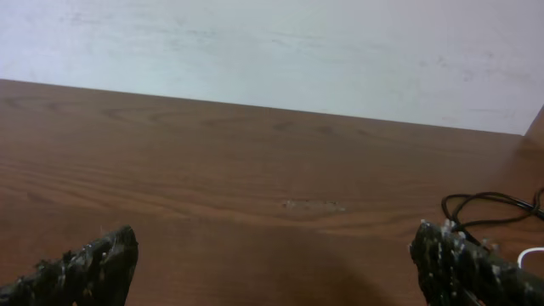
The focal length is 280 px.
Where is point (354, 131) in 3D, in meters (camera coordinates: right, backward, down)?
(0.174, -0.569, -0.042)

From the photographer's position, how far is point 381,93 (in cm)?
60.1

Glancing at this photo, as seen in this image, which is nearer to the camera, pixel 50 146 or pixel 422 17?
pixel 50 146

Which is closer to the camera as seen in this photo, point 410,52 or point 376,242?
point 376,242

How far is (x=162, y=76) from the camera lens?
0.605m

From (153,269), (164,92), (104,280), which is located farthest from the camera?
(164,92)

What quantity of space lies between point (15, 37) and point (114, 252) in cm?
74.7

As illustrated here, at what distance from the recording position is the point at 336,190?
0.397 m

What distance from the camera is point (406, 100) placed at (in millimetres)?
607

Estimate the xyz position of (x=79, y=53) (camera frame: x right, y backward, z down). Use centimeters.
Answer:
(-40.9, -58.8, -21.3)

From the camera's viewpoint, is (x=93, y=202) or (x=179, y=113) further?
(x=179, y=113)

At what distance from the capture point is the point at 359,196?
390 millimetres

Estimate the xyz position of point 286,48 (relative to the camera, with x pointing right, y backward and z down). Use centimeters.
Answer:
(3.5, -56.4, -21.1)

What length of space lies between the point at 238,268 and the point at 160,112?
39.5 cm

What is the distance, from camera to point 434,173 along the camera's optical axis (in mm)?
460

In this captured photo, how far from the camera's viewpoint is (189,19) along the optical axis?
54.3 centimetres

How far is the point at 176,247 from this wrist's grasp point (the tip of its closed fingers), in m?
0.228

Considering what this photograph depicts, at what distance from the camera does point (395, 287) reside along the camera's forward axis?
0.272 m

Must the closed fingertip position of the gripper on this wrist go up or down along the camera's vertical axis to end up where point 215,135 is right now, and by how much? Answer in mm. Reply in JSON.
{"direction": "up", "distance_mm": 64}

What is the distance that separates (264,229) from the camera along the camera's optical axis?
1.055 ft

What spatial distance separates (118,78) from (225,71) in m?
0.245

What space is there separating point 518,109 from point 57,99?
0.996 metres

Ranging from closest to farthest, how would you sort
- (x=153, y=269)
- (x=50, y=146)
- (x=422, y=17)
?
(x=153, y=269) → (x=50, y=146) → (x=422, y=17)

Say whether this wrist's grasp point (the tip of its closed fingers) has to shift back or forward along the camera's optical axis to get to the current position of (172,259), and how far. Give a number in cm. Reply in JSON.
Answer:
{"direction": "forward", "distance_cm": 18.2}

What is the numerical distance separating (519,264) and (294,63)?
47.3 centimetres

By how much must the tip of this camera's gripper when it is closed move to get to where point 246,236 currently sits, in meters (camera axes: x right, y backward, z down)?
(-0.026, -0.215, 0.061)

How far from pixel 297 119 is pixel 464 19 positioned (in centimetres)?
36.7
